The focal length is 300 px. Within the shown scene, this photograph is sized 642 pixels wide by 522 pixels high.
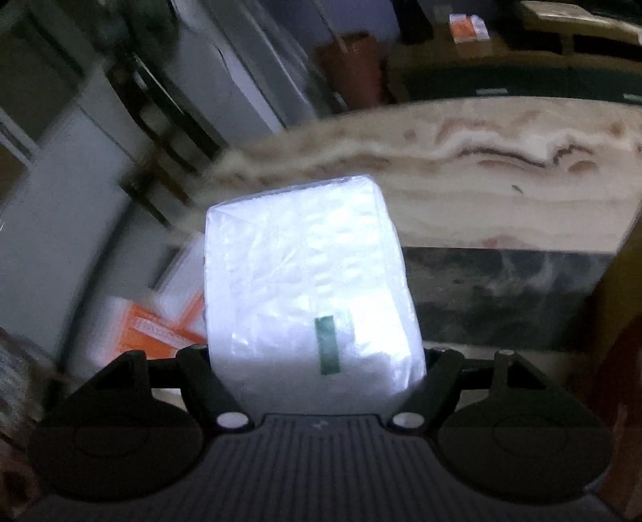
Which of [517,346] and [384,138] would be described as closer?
[517,346]

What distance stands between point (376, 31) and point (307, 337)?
55.49 inches

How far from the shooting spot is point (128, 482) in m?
0.031

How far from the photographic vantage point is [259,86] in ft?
3.724

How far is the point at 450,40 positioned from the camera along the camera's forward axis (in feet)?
2.595

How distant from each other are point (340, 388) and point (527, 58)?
3.383ft

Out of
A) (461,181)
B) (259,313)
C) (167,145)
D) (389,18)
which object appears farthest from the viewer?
(167,145)

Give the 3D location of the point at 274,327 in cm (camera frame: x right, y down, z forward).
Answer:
(-1.5, 2.0, 8.9)

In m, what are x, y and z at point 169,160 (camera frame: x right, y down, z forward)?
(-1.019, -0.677, 1.709)

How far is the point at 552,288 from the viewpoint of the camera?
0.226 m

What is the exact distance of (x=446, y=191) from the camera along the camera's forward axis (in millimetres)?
341

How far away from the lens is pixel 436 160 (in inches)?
14.63

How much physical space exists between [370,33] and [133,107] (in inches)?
54.27

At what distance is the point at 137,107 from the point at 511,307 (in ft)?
6.295

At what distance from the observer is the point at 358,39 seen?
917mm

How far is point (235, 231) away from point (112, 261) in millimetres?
2495

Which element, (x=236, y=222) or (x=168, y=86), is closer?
(x=236, y=222)

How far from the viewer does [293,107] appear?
3.890ft

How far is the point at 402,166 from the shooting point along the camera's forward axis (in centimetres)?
39.5

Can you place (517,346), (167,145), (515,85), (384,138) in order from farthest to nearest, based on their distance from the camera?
1. (167,145)
2. (515,85)
3. (384,138)
4. (517,346)

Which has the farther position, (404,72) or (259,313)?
(404,72)

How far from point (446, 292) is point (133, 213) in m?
2.650

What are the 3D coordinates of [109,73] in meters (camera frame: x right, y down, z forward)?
(-1.279, -1.129, 1.157)
